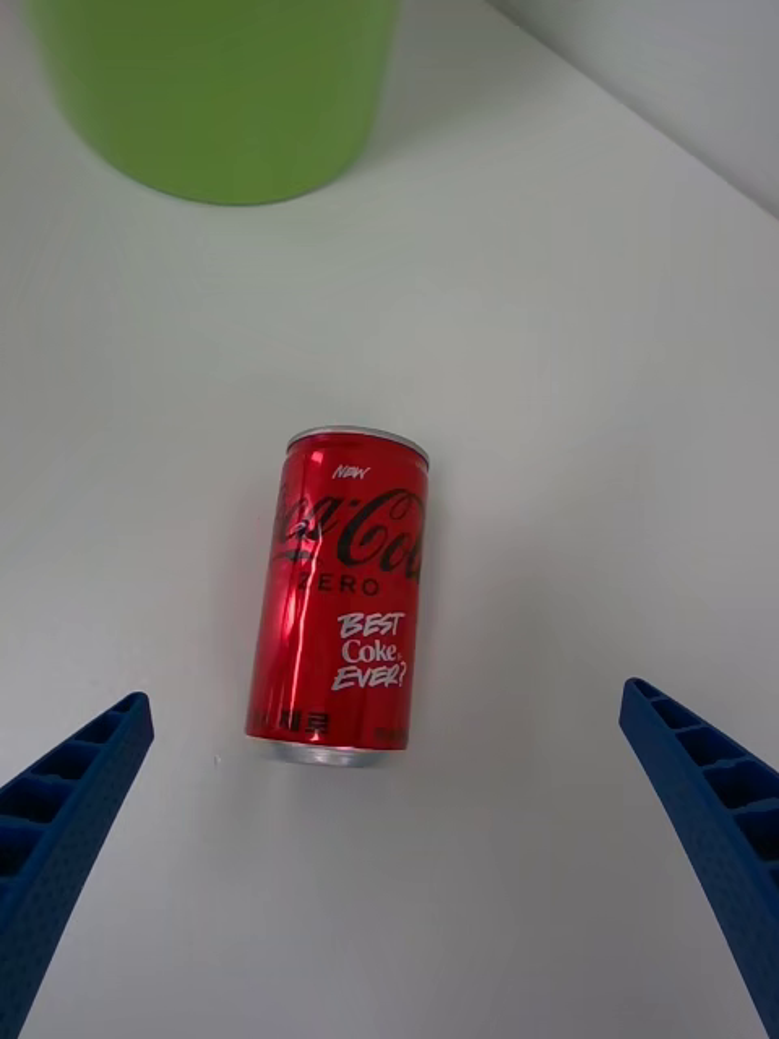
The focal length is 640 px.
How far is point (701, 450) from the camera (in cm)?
28.9
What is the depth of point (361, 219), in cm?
28.9
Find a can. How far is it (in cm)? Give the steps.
Pixel: (340, 594)
Endpoints: (324, 764), (354, 429)
Apparent size = √((354 - 324)² + (764 - 429)²) = 336 px
Physical size ≈ 10.2 cm
Distance from the camera = focal length × physical size / apparent size = 640 × 10.2 / 336 = 19.4 cm
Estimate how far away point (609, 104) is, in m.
0.339
